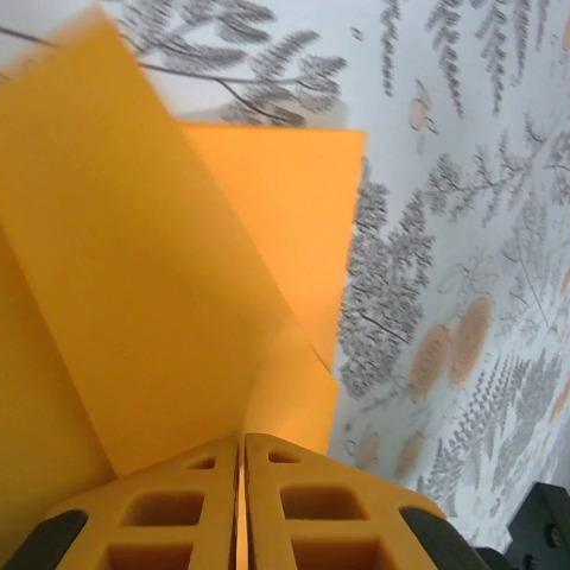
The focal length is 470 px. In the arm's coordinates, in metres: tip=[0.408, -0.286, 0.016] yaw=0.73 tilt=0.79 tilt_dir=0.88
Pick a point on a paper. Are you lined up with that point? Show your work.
Paper: pixel (95, 297)
Where the gripper would land if it went straight down: (224, 447)
Gap right in the picture ≈ -0.025 m
Gap up in the picture ≈ 0.041 m
Picture right, in the arm's axes = (cos(yaw), sin(yaw)) = (cos(0.73), sin(0.73)) = (0.745, 0.667)
Picture up, in the arm's axes = (-sin(yaw), cos(yaw)) = (-0.667, 0.745)
Move = gap right × picture right + gap up × picture up = -0.025 × (0.745, 0.667) + 0.041 × (-0.667, 0.745) = (-0.046, 0.014) m
New position = tip + move = (0.408, -0.286) + (-0.046, 0.014) = (0.362, -0.272) m
Length of the move = √((-0.046)² + 0.014²) = 0.048 m
Lined up (within 0.02 m)? 0.048 ≥ 0.02, so no
